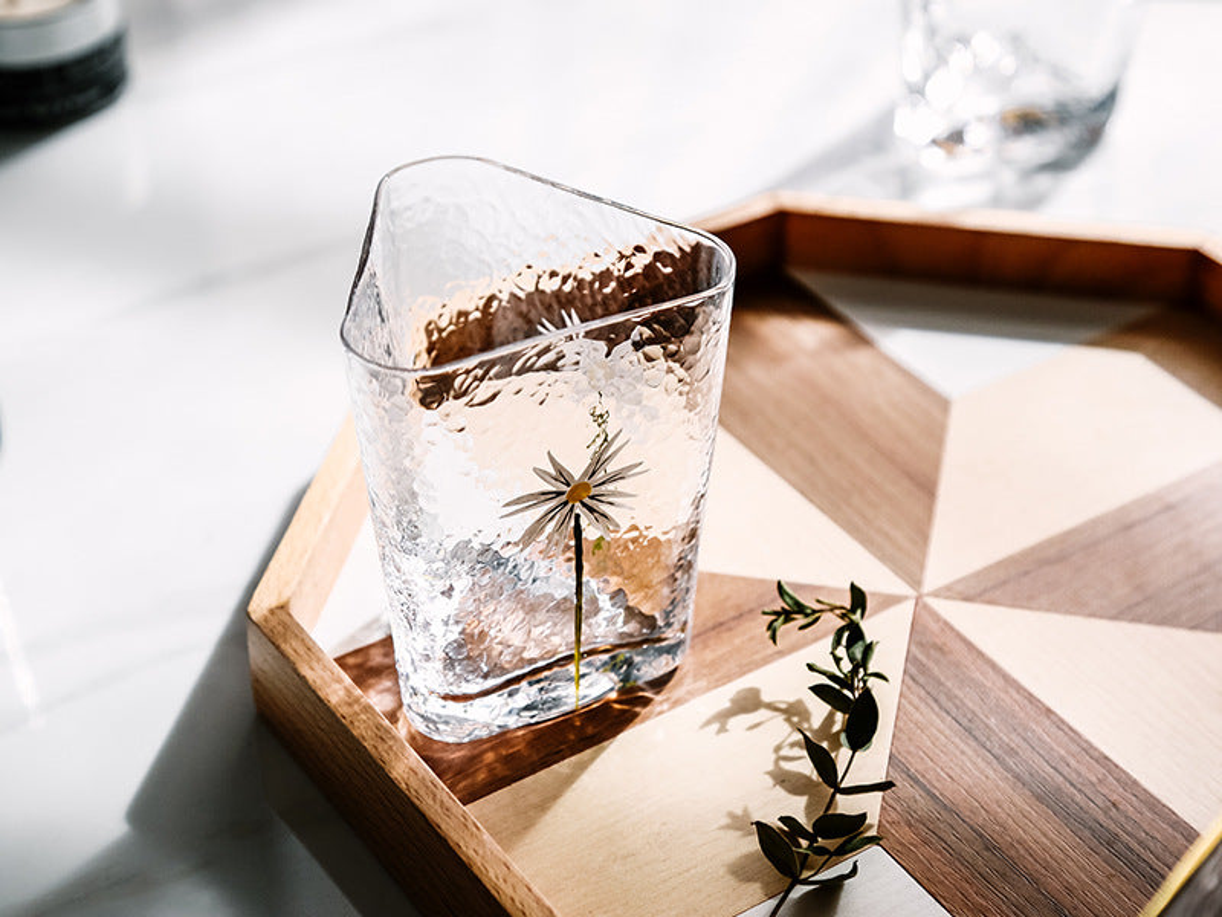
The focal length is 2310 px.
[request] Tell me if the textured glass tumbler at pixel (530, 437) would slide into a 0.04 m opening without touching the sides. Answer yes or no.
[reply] no
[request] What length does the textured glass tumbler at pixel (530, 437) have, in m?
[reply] 0.11
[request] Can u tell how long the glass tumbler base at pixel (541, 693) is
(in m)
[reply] 0.06
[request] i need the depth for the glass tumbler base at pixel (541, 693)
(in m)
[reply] 0.49
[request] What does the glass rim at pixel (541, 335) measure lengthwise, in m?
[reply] 0.08
